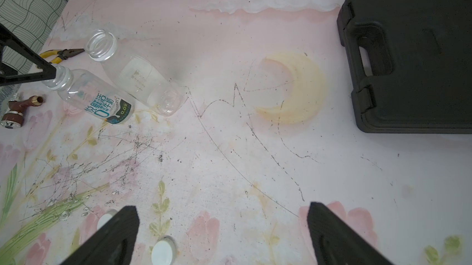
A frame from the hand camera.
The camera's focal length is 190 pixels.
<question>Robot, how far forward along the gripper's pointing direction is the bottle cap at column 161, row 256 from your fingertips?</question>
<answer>4 inches</answer>
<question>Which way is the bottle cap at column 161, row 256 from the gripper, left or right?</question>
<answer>left</answer>
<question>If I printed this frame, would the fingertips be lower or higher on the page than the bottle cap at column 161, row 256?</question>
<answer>higher</answer>
